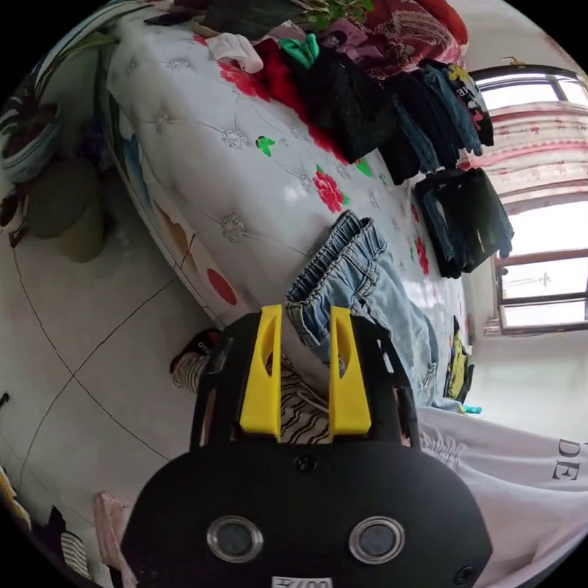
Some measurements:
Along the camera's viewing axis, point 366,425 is 6 cm out.
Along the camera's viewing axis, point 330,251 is 25 cm out.
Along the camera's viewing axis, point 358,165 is 40 cm out.
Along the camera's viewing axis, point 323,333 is 20 cm out.
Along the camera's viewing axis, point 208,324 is 91 cm out.
